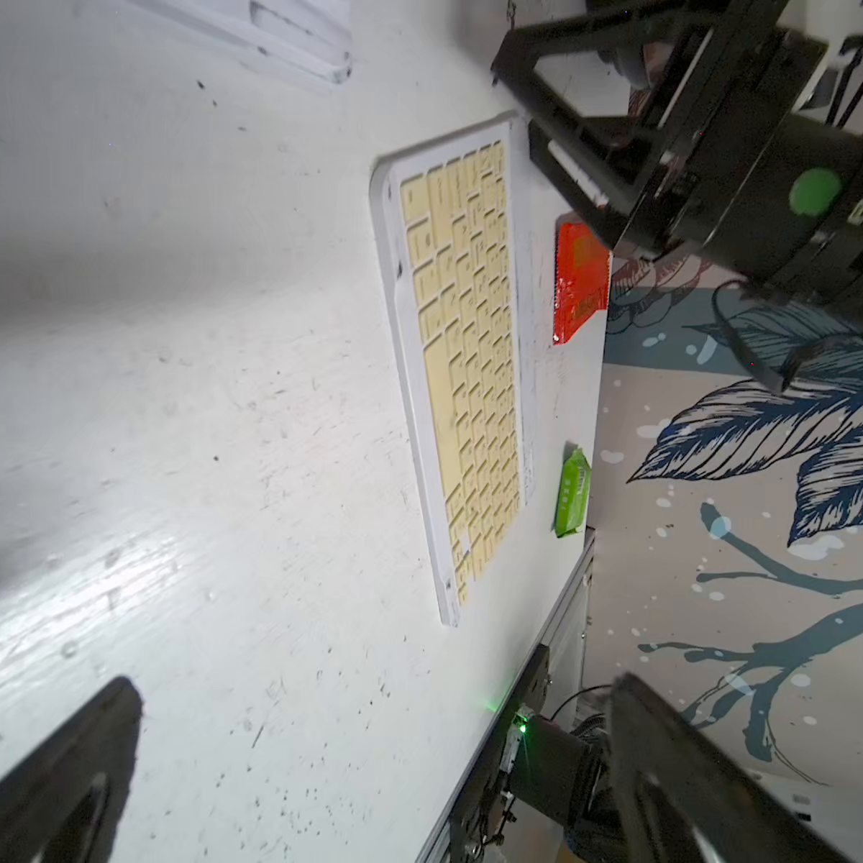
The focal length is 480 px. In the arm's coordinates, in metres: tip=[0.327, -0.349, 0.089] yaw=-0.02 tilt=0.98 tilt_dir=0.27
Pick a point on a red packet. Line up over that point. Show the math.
Red packet: at (579, 281)
Where the gripper would land: (161, 580)
Gap right in the picture: about 0.344 m
Gap up in the picture: about 0.084 m
Picture right, in the arm's axes = (cos(yaw), sin(yaw)) = (cos(-0.02), sin(-0.02)) = (1.000, -0.020)
Picture up, in the arm's axes = (-sin(yaw), cos(yaw)) = (0.020, 1.000)
Move = gap right * picture right + gap up * picture up = 0.344 * (1.000, -0.020) + 0.084 * (0.020, 1.000) = (0.346, 0.077) m
Target = tip + move = (0.327, -0.349) + (0.346, 0.077) = (0.673, -0.272) m
Length of the move = sqrt(0.346^2 + 0.077^2) = 0.354 m
Lined up before moving (within 0.02 m)? 0.354 >= 0.02, so no
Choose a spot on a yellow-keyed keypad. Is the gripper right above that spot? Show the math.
Yellow-keyed keypad: at (464, 374)
Where the gripper would land: (161, 580)
Gap right in the picture: about 0.182 m
Gap up in the picture: about 0.034 m
Picture right, in the arm's axes = (cos(yaw), sin(yaw)) = (cos(-0.02), sin(-0.02)) = (1.000, -0.020)
Picture up, in the arm's axes = (-sin(yaw), cos(yaw)) = (0.020, 1.000)
Move = gap right * picture right + gap up * picture up = 0.182 * (1.000, -0.020) + 0.034 * (0.020, 1.000) = (0.183, 0.030) m
Target = tip + move = (0.327, -0.349) + (0.183, 0.030) = (0.510, -0.319) m
Length of the move = sqrt(0.183^2 + 0.030^2) = 0.185 m
Lined up (within 0.02 m)? 0.185 >= 0.02, so no
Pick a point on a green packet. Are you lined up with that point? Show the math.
Green packet: at (572, 492)
Where the gripper would land: (161, 580)
Gap right in the picture: about 0.402 m
Gap up in the picture: about -0.096 m, after correcting for the viewing angle (in raw pixels, the point is above the landing spot)
Picture right, in the arm's axes = (cos(yaw), sin(yaw)) = (cos(-0.02), sin(-0.02)) = (1.000, -0.020)
Picture up, in the arm's axes = (-sin(yaw), cos(yaw)) = (0.020, 1.000)
Move = gap right * picture right + gap up * picture up = 0.402 * (1.000, -0.020) + (-0.096) * (0.020, 1.000) = (0.400, -0.104) m
Target = tip + move = (0.327, -0.349) + (0.400, -0.104) = (0.727, -0.453) m
Length of the move = sqrt(0.400^2 + (-0.104)^2) = 0.413 m
Lined up (within 0.02 m)? 0.413 >= 0.02, so no
